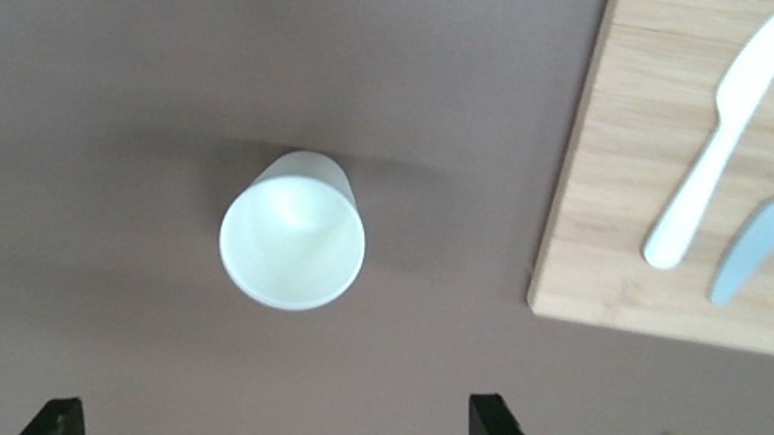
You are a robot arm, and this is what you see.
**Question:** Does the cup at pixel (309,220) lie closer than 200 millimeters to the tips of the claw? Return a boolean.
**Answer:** False

